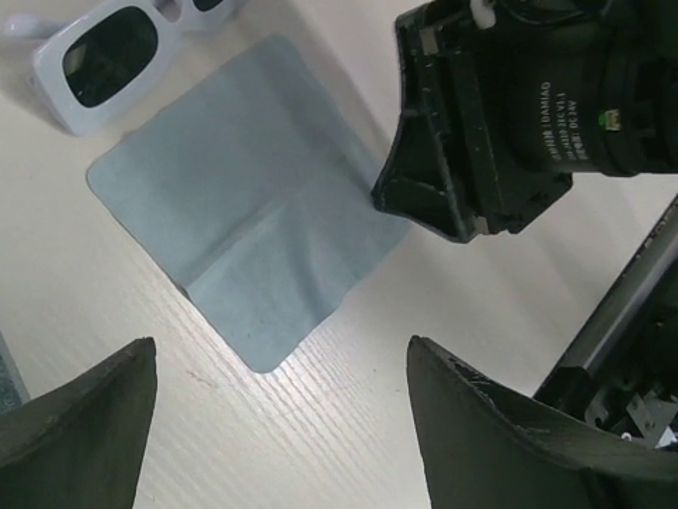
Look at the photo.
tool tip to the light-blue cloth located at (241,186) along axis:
13.9 cm
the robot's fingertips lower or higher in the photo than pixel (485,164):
lower
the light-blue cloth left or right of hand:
left
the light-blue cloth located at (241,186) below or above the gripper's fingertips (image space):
above
